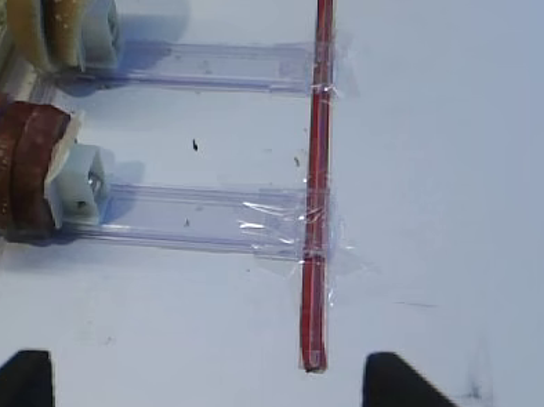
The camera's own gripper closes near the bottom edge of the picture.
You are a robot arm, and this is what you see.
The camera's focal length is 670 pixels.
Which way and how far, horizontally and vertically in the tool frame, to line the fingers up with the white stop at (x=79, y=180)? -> Left: 6.0 cm, down: 2.6 cm.
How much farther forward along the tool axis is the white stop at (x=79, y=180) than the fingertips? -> 20.1 cm.
